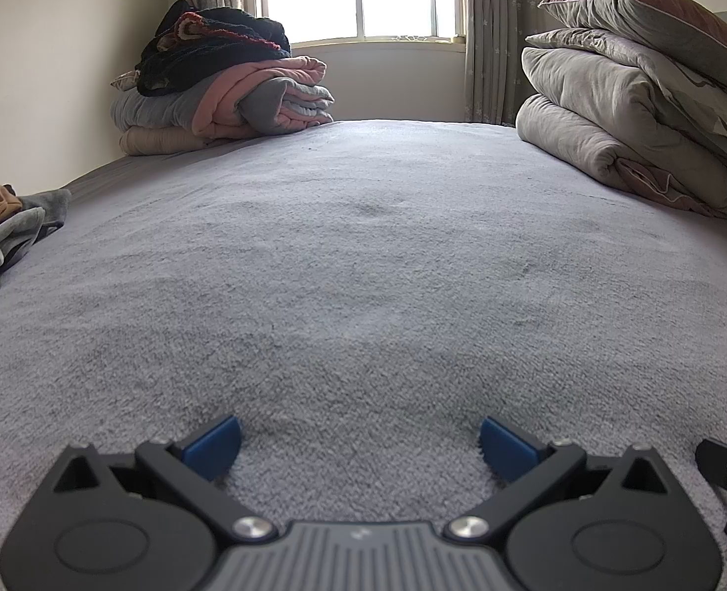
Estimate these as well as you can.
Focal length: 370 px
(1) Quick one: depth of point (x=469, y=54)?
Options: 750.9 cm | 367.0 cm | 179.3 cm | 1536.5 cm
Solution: 179.3 cm
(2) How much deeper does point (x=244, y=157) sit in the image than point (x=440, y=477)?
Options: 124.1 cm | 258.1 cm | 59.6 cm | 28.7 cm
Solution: 59.6 cm
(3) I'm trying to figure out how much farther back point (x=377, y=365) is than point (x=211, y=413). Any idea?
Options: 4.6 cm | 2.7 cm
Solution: 2.7 cm
